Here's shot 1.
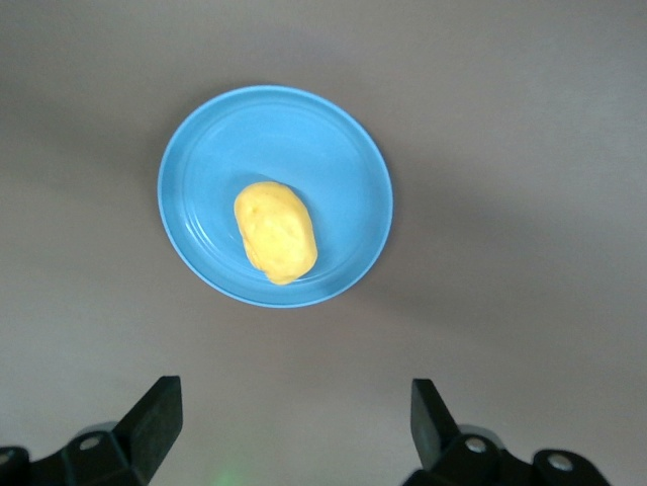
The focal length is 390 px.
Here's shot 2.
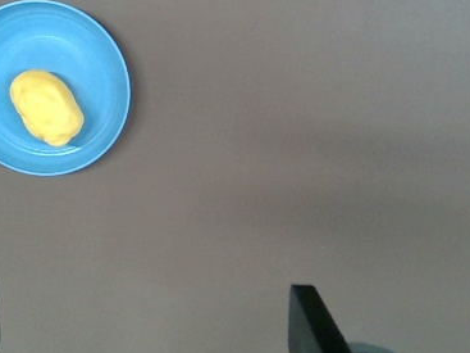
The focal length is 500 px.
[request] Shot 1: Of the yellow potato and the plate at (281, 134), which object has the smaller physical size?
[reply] the yellow potato
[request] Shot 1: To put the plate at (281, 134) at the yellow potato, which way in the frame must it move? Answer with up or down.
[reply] down
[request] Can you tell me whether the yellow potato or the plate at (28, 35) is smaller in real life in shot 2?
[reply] the yellow potato
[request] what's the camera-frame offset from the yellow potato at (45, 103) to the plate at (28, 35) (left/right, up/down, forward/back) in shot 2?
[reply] 2.6cm left / 7.6cm up / 2.6cm forward
